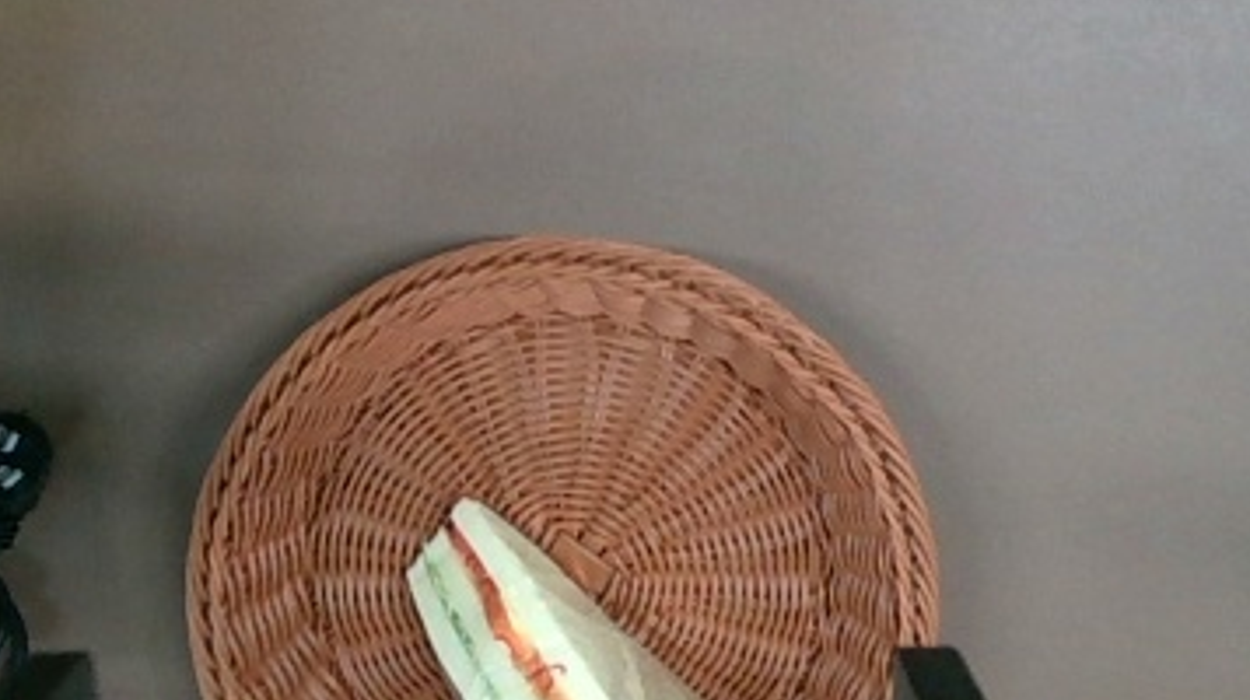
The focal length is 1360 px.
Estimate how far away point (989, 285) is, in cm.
57.1
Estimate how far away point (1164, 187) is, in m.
0.567
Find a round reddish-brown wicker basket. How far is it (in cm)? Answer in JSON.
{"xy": [334, 411], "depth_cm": 54.7}
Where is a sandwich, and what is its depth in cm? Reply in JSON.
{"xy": [561, 691], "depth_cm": 49.1}
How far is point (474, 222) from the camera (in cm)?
56.7
